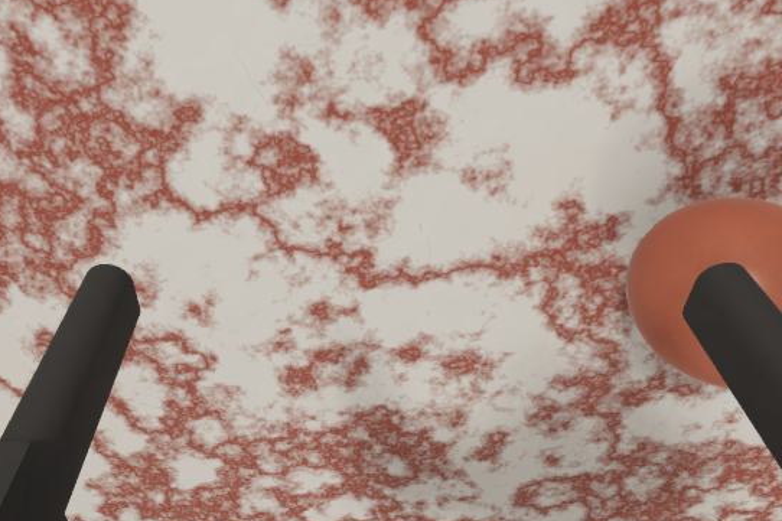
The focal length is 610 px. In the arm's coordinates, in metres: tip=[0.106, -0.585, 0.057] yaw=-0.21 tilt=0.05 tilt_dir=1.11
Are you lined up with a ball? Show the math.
Ball: pixel (684, 257)
Where the gripper would land: (374, 86)
Offset right in the image: about 0.099 m
Offset up in the image: about -0.045 m
Image right, in the arm's axes = (cos(yaw), sin(yaw)) = (cos(-0.21), sin(-0.21)) = (0.978, -0.208)
Image up, in the arm's axes = (-sin(yaw), cos(yaw)) = (0.208, 0.978)
Move = offset right * image right + offset up * image up = 0.099 * (0.978, -0.208) + (-0.045) * (0.208, 0.978) = (0.087, -0.065) m
New position = tip + move = (0.106, -0.585) + (0.087, -0.065) = (0.193, -0.650) m
Distance to move = sqrt(0.087^2 + (-0.065)^2) = 0.109 m
Lined up (within 0.02 m)? 0.109 >= 0.02, so no
